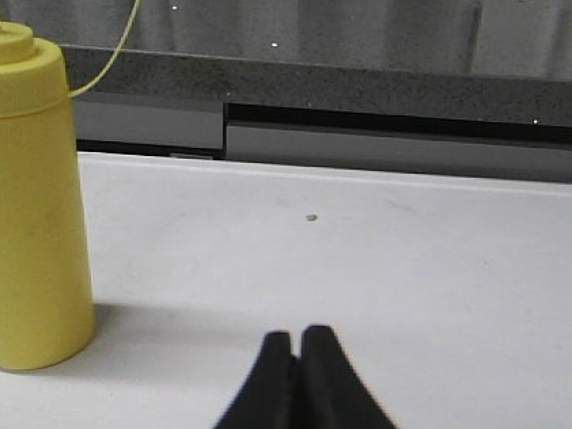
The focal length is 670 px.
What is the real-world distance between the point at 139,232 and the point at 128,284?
66 mm

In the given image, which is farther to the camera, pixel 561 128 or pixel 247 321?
pixel 561 128

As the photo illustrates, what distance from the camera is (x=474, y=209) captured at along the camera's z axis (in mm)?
537

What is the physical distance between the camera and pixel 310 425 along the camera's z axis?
9.0 cm

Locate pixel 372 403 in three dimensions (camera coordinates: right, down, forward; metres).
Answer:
(0.011, 0.025, 0.089)

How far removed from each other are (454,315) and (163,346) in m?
0.177

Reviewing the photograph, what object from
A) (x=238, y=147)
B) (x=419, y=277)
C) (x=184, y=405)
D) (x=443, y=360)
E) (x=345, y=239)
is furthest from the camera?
(x=238, y=147)

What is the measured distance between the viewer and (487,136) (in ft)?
1.955

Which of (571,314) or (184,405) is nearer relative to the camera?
(184,405)

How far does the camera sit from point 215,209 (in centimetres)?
52.1

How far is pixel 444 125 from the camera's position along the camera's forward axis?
596 mm

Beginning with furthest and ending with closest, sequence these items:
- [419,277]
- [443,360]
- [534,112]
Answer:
[534,112] > [419,277] > [443,360]

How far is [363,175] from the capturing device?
22.91 inches

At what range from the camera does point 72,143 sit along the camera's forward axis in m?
0.326

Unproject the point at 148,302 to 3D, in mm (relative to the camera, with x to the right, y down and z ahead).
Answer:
(-85, 54, 416)

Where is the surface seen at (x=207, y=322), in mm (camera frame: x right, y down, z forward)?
(-47, 64, 402)

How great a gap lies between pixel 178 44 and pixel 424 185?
0.803ft

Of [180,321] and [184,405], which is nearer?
[184,405]

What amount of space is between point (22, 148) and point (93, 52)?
280mm

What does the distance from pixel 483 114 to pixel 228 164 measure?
0.221 meters

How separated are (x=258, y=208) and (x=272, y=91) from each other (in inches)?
4.05

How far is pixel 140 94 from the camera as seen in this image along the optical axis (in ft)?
1.868

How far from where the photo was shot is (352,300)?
427mm
